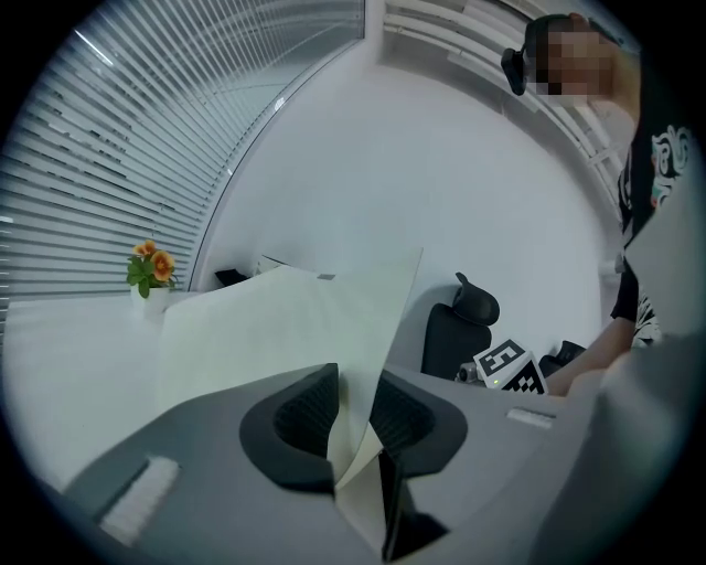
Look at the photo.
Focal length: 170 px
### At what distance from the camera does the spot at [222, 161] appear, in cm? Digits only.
37

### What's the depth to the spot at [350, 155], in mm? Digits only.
674

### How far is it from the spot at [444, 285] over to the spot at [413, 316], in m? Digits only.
0.20

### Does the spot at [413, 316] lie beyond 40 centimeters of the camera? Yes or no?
yes

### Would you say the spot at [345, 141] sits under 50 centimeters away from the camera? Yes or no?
no

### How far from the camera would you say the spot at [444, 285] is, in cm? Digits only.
69

